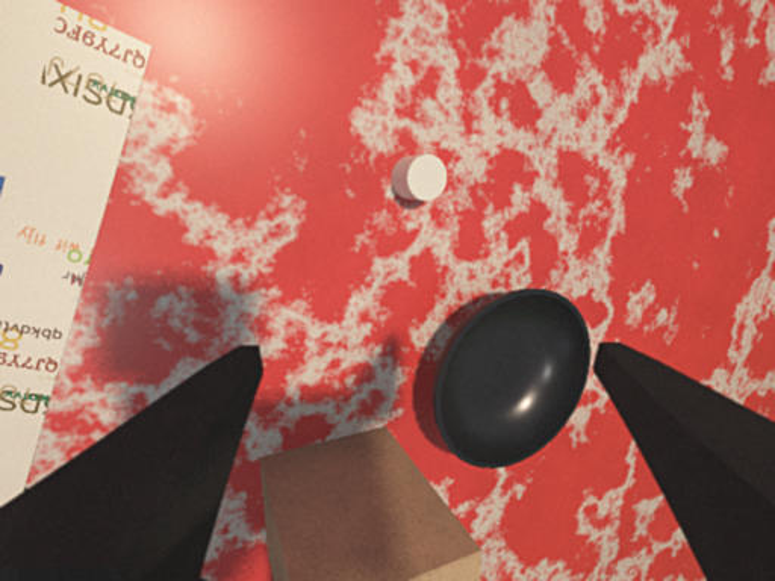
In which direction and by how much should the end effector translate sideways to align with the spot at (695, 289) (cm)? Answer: right: 22.7
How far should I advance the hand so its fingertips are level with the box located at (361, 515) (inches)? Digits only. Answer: 1.2
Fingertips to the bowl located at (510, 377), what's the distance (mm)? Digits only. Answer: 181
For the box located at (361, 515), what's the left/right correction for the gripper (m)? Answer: left: 0.021
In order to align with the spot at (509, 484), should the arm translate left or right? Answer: right
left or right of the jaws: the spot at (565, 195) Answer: right
